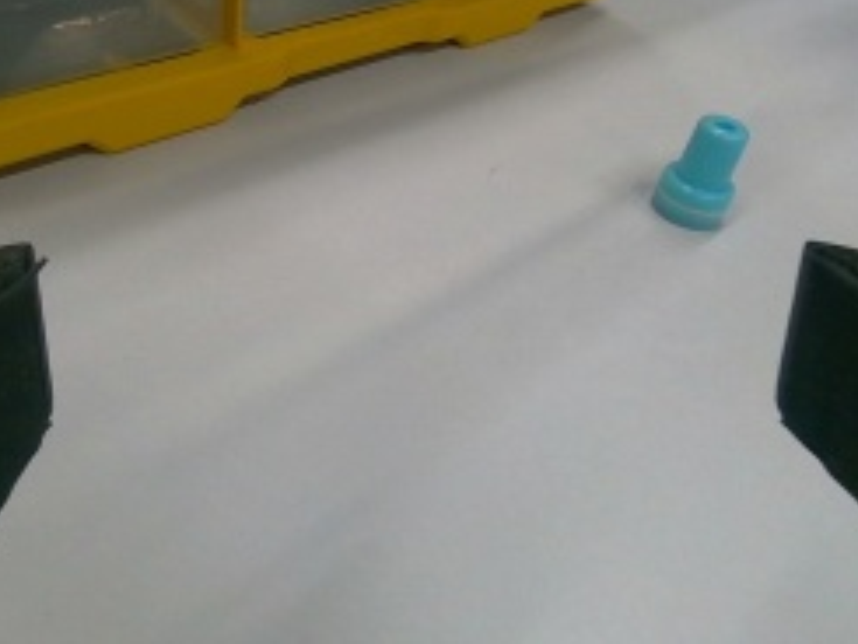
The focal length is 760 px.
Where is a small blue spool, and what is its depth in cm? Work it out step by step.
Position in the image: (691, 197)
Edge pixels: (680, 225), (727, 116)
Size in the image = √((727 - 680)² + (225 - 116)²) = 119 px
Real size ≈ 4.2 cm
Depth = focal length × real size / size in the image = 760 × 4.2 / 119 = 26.8 cm
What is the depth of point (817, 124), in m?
0.355
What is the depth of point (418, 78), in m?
0.346
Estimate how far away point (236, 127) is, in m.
0.298
